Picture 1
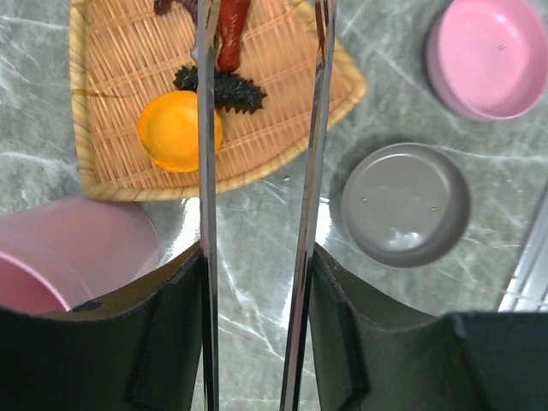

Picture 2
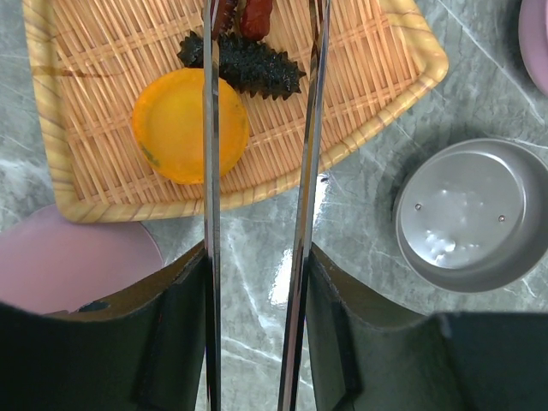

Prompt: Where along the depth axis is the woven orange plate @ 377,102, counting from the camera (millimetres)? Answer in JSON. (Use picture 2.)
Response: {"estimate_mm": 203}

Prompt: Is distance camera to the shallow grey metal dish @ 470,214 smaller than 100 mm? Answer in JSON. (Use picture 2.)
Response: {"estimate": false}

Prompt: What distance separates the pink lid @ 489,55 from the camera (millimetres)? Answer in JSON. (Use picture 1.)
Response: {"estimate_mm": 300}

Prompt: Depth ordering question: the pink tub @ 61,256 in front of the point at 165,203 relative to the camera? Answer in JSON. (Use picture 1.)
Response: {"estimate": true}

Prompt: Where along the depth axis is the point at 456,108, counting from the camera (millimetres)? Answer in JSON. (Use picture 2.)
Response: {"estimate_mm": 240}

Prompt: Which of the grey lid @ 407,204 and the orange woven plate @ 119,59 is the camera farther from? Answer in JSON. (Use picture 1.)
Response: {"estimate": "grey lid"}

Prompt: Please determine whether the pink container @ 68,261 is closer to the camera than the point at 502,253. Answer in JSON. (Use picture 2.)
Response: {"estimate": true}

